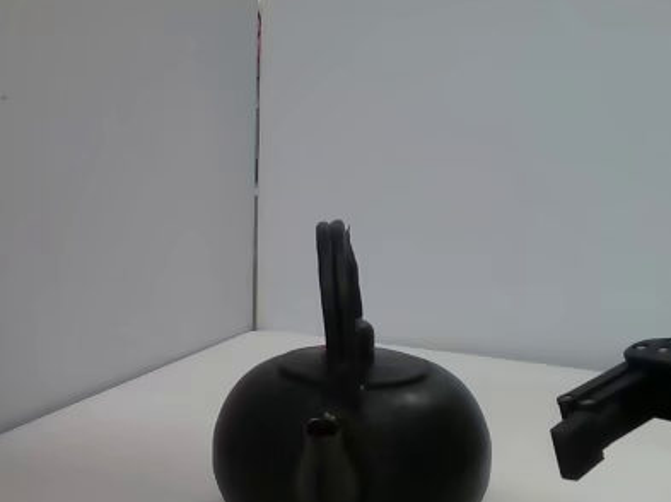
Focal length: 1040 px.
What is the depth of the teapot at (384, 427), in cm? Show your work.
Actual size: about 12.0 cm
Edge pixels: (263, 363), (487, 482)
Apparent size = sqrt((487 - 263)^2 + (482 - 363)^2) = 254 px
Distance = focal length * actual size / apparent size = 1040 * 12.0 / 254 = 49.1 cm
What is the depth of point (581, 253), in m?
0.82
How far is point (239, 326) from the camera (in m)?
0.93
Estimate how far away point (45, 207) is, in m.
0.67
